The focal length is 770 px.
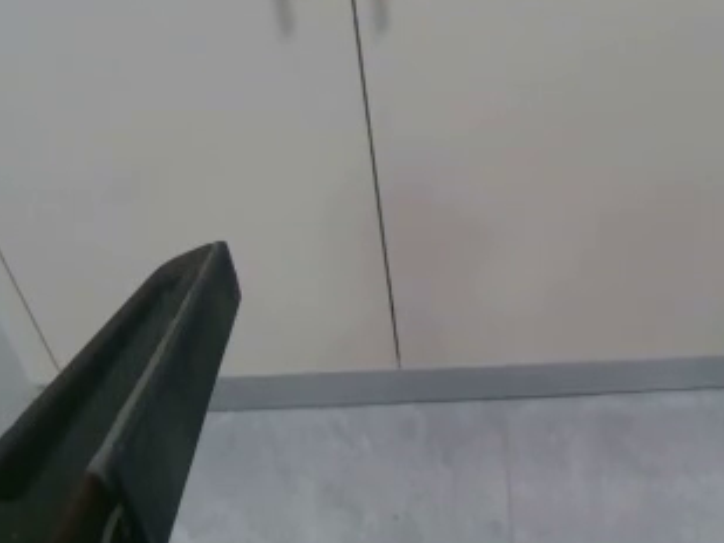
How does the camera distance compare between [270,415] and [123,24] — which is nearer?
[123,24]

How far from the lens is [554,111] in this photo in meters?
0.720

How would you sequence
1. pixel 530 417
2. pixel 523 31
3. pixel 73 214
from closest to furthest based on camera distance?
pixel 523 31 → pixel 73 214 → pixel 530 417

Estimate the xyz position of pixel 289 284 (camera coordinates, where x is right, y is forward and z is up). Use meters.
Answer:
(-0.078, 0.871, -0.014)

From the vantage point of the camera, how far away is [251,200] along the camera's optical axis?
80.6cm

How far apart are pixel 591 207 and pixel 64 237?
55.6 cm

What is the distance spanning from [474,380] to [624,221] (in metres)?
0.328

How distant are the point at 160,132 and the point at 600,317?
20.46 inches

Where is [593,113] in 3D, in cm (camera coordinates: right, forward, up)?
(22.4, 71.7, 15.4)

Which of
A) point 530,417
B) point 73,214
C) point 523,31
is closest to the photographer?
point 523,31

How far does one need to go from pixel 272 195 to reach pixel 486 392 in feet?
1.379

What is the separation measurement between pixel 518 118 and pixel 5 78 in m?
0.473

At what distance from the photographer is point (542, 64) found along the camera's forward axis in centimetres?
69.2

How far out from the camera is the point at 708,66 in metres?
0.680

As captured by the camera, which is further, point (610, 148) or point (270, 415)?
point (270, 415)

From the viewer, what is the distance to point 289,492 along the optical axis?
0.955 m

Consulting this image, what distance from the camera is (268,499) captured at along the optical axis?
3.124 ft

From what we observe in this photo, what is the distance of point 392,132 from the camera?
2.449 feet

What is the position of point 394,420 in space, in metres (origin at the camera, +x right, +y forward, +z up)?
(0.046, 1.031, -0.201)

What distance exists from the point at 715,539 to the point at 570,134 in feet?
1.619

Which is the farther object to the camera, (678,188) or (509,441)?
(509,441)

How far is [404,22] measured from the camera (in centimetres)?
68.0

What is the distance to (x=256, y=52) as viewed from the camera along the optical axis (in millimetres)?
709
